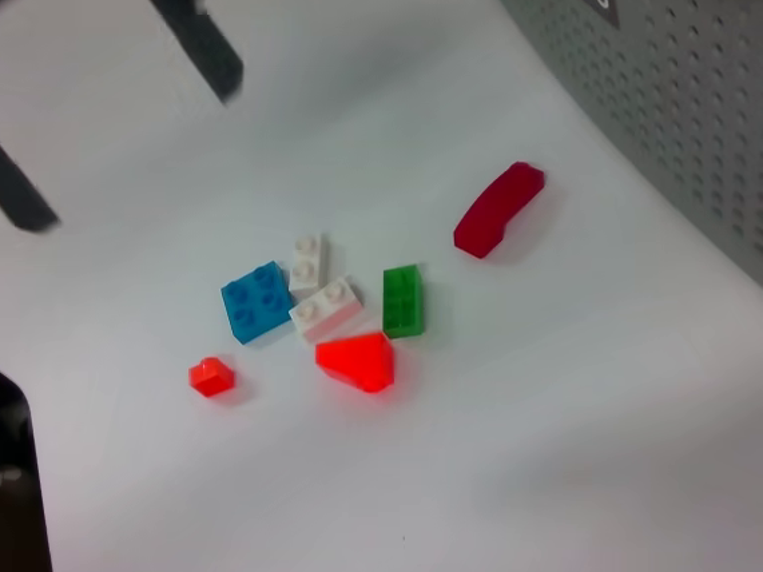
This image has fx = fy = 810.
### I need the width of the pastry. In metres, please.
Not in the image

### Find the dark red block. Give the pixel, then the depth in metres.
<500, 207>, 0.362m

